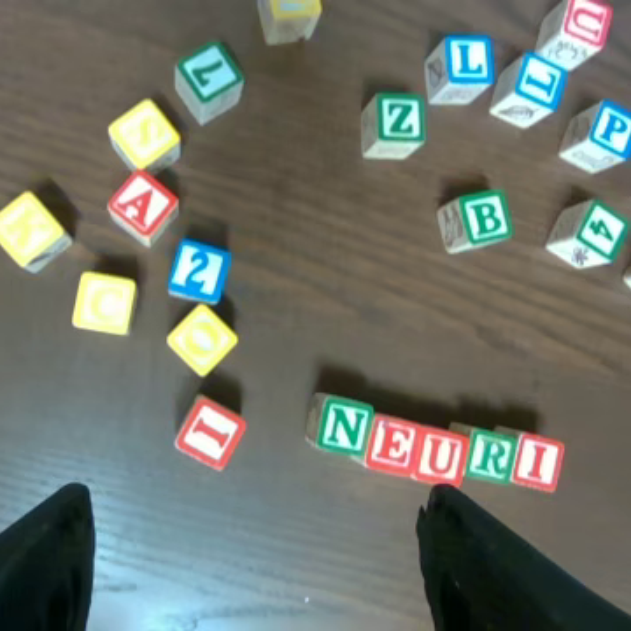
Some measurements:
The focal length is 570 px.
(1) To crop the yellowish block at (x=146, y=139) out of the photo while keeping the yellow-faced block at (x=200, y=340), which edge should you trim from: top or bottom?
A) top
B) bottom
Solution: A)
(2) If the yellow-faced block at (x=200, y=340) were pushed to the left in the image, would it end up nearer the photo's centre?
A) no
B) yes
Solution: A)
